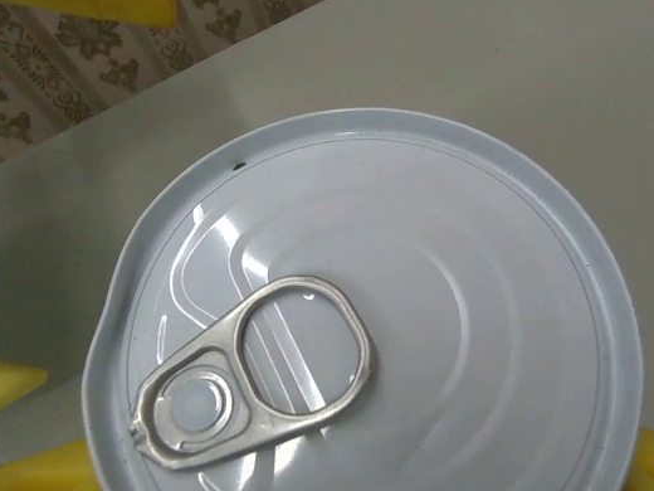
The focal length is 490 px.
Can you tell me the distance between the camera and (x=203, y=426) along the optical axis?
64 mm

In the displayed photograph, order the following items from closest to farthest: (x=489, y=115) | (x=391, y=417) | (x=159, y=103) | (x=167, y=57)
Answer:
(x=391, y=417) → (x=489, y=115) → (x=159, y=103) → (x=167, y=57)

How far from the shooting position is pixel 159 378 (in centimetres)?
6.8

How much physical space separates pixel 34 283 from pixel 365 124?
0.439 feet

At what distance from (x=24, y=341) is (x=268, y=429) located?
12.6 centimetres

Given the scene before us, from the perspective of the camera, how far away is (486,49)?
17.4cm

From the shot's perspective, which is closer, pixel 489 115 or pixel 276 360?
pixel 276 360

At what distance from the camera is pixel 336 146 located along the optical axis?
82 millimetres

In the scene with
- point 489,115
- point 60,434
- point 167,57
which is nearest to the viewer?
point 60,434

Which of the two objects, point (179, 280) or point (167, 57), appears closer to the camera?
point (179, 280)

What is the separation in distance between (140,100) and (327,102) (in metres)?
0.076

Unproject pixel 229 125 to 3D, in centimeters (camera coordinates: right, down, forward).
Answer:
(-3.5, -4.3, 18.1)

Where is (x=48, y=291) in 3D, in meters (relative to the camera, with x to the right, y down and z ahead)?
(-0.089, 0.015, 0.161)

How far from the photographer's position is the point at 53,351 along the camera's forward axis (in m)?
0.151

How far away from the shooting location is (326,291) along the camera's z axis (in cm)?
6.9

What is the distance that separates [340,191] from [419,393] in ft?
0.108

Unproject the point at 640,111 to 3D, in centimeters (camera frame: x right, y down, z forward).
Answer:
(10.0, -4.3, 14.9)

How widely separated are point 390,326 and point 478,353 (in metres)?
0.012

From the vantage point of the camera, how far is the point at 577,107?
155mm

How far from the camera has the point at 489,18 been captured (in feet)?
0.595

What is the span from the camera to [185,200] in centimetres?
8.2

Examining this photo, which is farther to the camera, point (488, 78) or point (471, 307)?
point (488, 78)
